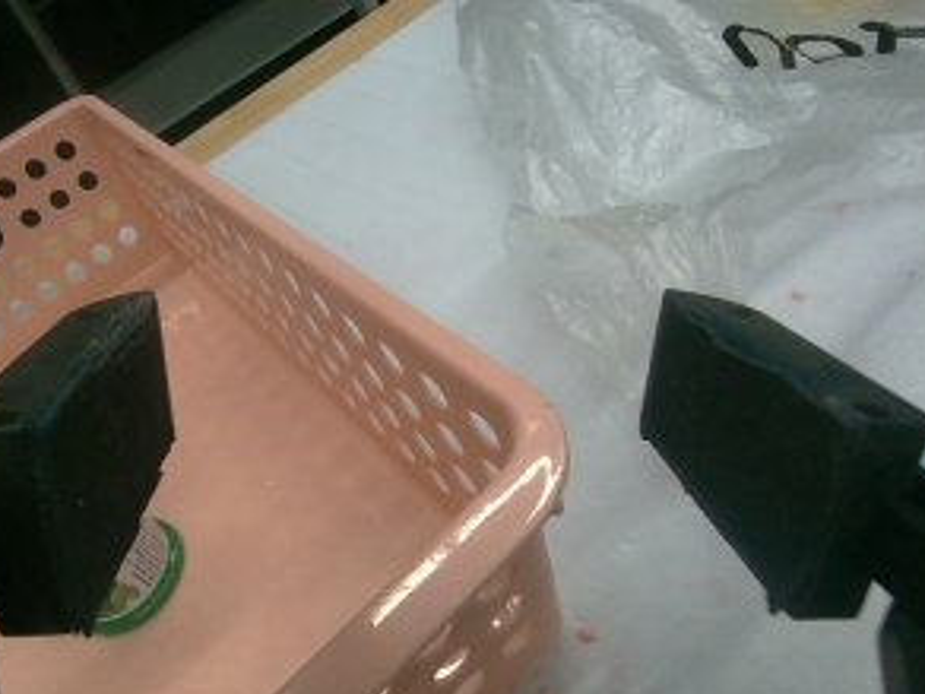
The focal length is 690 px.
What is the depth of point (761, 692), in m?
0.147
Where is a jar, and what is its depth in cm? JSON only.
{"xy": [147, 575], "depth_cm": 20.6}
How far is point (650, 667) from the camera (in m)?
0.157
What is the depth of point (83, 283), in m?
0.328
